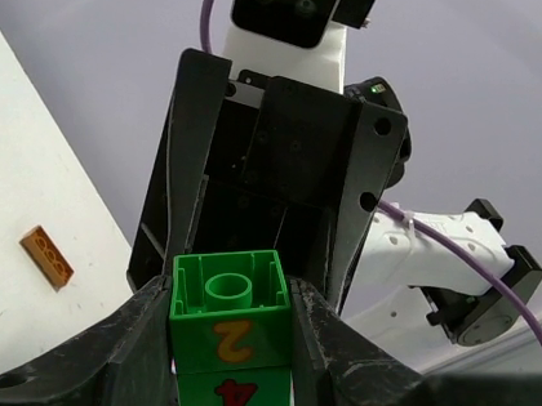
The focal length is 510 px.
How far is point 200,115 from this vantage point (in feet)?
0.659

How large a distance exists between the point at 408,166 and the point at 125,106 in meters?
0.447

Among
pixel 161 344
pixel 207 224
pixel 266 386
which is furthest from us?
pixel 207 224

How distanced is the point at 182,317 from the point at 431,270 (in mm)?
339

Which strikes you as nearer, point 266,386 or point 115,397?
point 115,397

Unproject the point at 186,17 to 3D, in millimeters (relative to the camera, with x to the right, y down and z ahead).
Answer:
(-126, -275, 763)

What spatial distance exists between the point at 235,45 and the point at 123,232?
2.115 feet

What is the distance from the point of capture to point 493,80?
78.0cm

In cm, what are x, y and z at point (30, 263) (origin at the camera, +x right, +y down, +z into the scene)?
(-24.1, 6.1, 49.5)

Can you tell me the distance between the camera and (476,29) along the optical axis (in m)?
0.766

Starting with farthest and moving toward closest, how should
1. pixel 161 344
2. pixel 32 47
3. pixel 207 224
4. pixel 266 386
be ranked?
pixel 32 47, pixel 207 224, pixel 266 386, pixel 161 344

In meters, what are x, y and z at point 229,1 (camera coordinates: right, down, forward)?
(-0.062, -0.297, 0.763)

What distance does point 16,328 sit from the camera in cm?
42.9

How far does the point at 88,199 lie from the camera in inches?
27.92

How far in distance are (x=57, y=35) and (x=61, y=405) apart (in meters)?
0.811

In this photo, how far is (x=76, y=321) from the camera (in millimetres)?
525

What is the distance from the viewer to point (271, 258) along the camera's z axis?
15.6 cm

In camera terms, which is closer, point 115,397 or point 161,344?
point 115,397

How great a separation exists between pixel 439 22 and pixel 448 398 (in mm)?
814

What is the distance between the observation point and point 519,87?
783 mm

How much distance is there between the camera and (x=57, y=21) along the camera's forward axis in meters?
0.755

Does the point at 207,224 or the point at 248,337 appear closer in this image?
the point at 248,337

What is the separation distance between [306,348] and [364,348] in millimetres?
11
